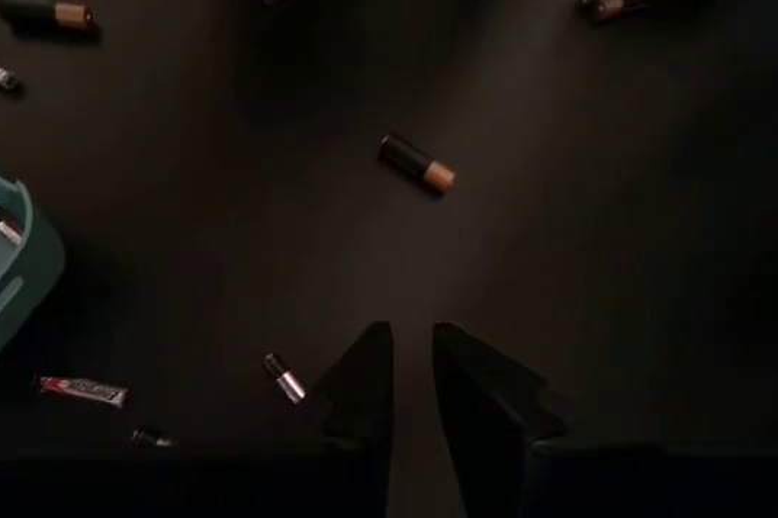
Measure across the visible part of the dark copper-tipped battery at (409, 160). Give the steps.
True span ≈ 5.1 cm
Edge pixels: (382, 143), (450, 187)
Apparent span = √((450 − 382)² + (187 − 143)²) = 81 px
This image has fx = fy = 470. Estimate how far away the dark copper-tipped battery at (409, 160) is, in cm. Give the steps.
Depth = focal length × true span / apparent span = 470 × 5.1 / 81 = 29.6 cm
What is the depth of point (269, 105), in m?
0.298
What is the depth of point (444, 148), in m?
0.309
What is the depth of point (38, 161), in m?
0.266
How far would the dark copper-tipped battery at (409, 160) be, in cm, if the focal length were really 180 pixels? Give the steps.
Depth = focal length × true span / apparent span = 180 × 5.1 / 81 = 11.3 cm
